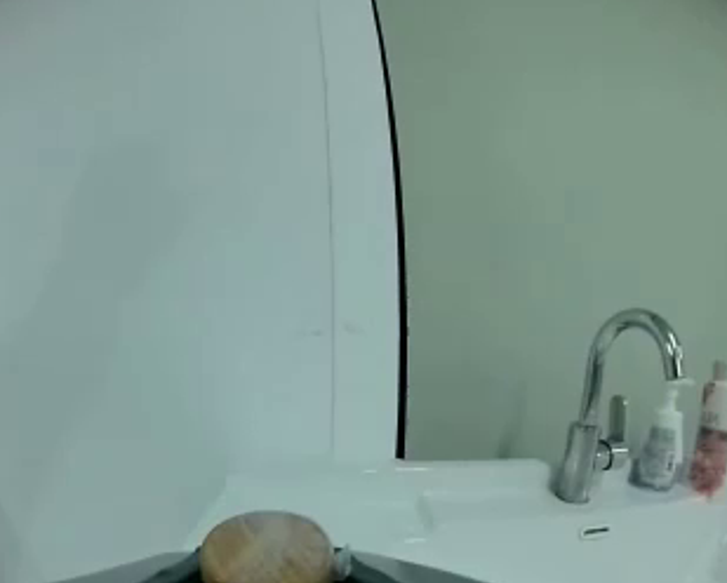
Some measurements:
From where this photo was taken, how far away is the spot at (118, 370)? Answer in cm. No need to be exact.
50 cm

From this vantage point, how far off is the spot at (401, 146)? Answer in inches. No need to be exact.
28 in

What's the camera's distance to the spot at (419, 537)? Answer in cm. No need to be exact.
37 cm

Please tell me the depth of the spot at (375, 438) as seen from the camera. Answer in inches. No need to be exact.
19 in

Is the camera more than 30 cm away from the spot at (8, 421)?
yes

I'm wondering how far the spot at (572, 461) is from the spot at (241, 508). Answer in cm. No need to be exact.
46 cm

